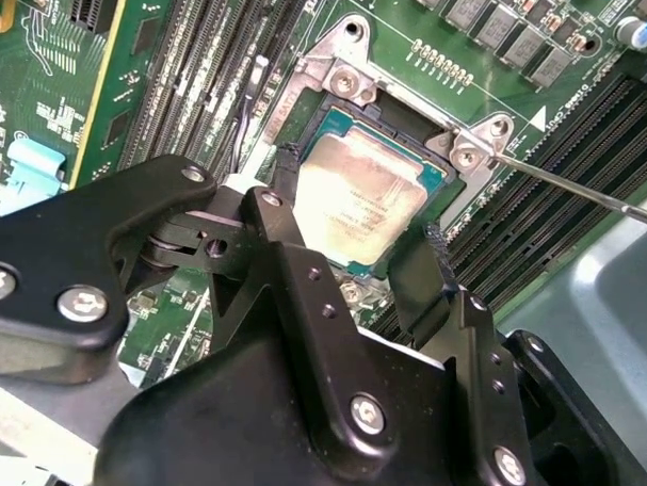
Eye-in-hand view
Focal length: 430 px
The distance from the camera to the cpu at (367, 197) is 14 cm.
From the viewpoint of this photo, the thin locking lever at (583, 192) is 10 cm away.
As for the point at (523, 139) and the point at (233, 350), the farther away is the point at (523, 139).
Checking the point at (309, 168) against the point at (123, 216), the farther from the camera turns out to be the point at (309, 168).
The extra depth of the point at (485, 238) over the point at (167, 62) is 3 cm.
The direct distance between the cpu at (367, 197) and the point at (123, 216) works out to 8 cm.
The camera's distance to the point at (585, 377) comes out to 14 cm.
The distance separating the thin locking lever at (583, 192) and the point at (585, 377) is roughly 8 cm.
